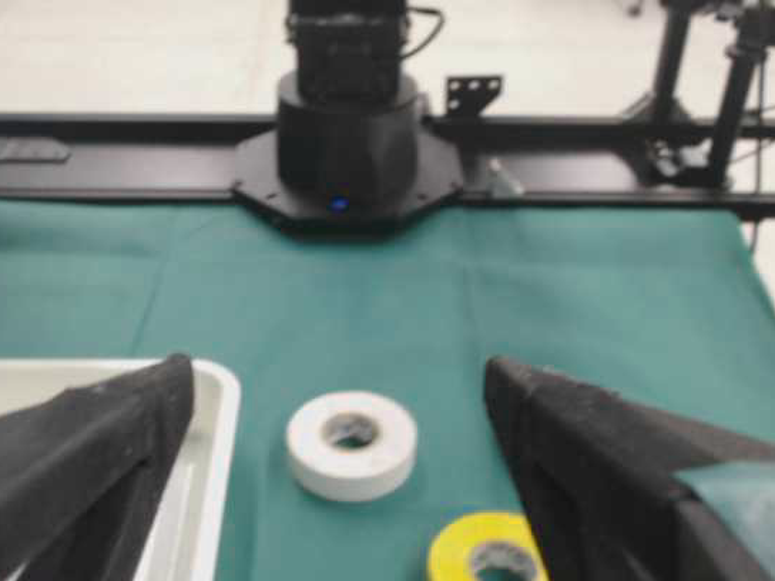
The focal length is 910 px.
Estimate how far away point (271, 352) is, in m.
0.63
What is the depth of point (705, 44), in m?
2.71
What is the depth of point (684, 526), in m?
0.10
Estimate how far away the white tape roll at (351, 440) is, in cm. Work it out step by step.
Physical size ≈ 7.4 cm
Edges: (288, 446), (415, 446)
Size in pixels = 415 - 288 = 127 px
Depth = focal length · physical size / size in pixels = 910 · 7.4 / 127 = 53.0 cm
